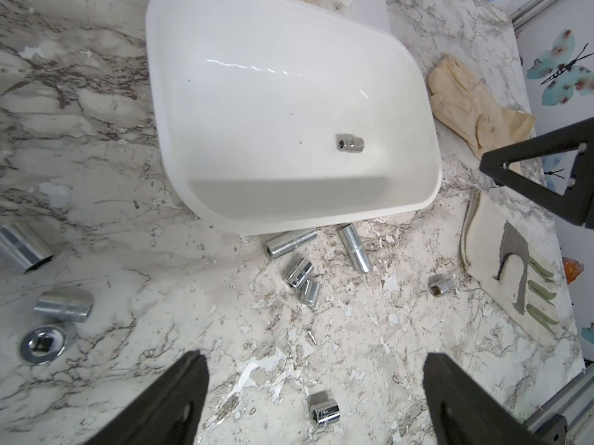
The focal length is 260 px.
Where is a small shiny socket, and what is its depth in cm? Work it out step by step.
Position in the image: (301, 271)
Opposite edges: (289, 285), (310, 262)
Apparent size = sqrt((310 - 289)^2 + (285 - 262)^2) = 31 px
Physical size ≈ 2.6 cm
Depth = focal length * physical size / apparent size = 260 * 2.6 / 31 = 21.8 cm
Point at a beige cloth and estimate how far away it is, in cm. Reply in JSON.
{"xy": [491, 126], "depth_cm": 43.6}
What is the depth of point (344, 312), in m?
0.260
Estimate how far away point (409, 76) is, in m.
0.269
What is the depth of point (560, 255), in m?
0.533
